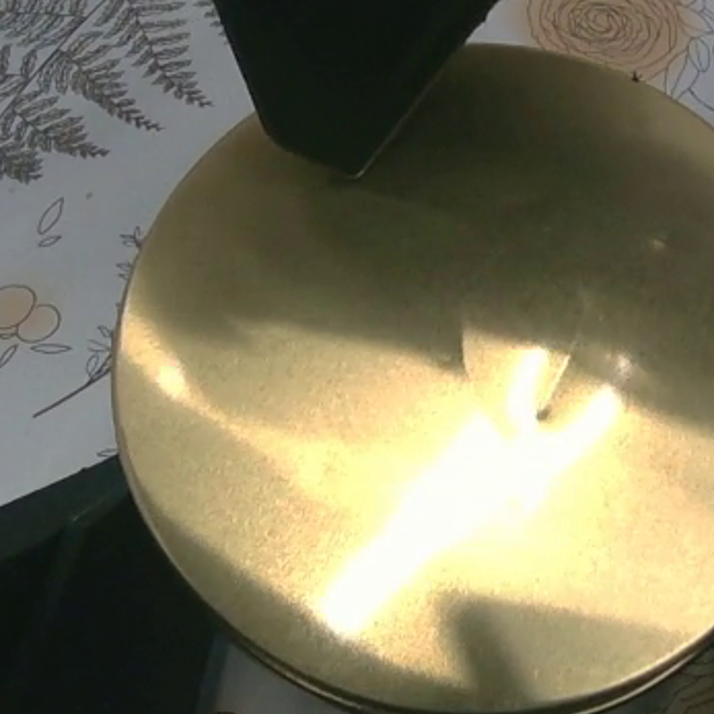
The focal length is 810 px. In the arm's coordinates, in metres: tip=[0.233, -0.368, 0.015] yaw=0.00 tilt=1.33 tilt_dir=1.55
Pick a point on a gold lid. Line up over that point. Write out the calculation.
Gold lid: pixel (474, 414)
Spot straight below the gripper: (466, 421)
Offset right in the image ~ -0.004 m
Offset up in the image ~ -0.020 m
Image right, in the arm's axes = (cos(yaw), sin(yaw)) = (cos(0.00), sin(0.00)) = (1.000, 0.000)
Image up, in the arm's axes = (-sin(yaw), cos(yaw)) = (0.000, 1.000)
Move = offset right * image right + offset up * image up = -0.004 * (1.000, 0.000) + (-0.020) * (0.000, 1.000) = (-0.004, -0.020) m
Goal = tip + move = (0.233, -0.368) + (-0.004, -0.020) = (0.229, -0.388) m
Length of the move = sqrt((-0.004)**2 + (-0.020)**2) = 0.02040 m
Already lined up (within 0.02 m)? 0.02040 >= 0.02, so no
